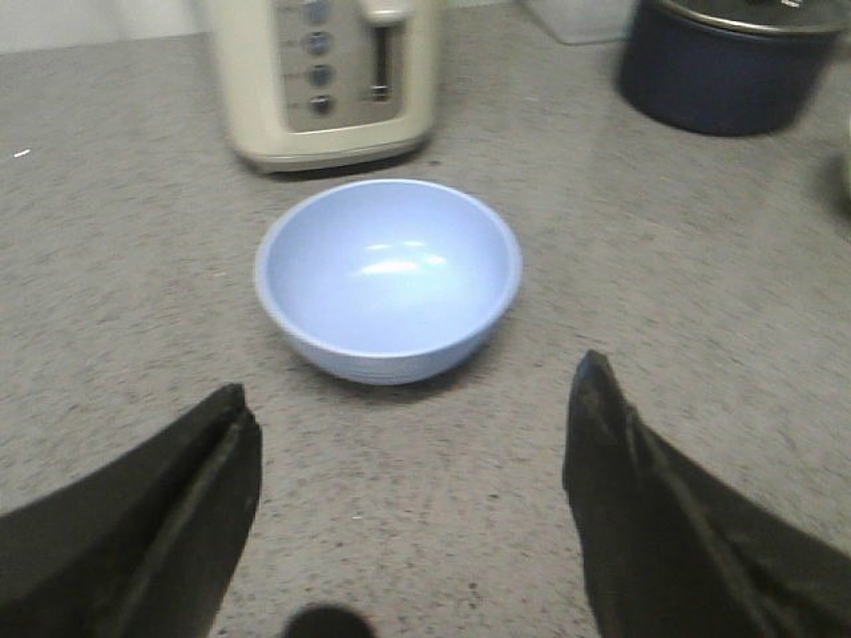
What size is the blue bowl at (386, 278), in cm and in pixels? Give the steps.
Physical size ≈ 13.2 cm
Edge pixels: (255, 281), (519, 281)
Apparent size = 519 - 255 = 264 px
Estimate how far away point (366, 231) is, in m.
0.395
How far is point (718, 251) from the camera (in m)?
0.429
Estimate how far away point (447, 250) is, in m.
0.391
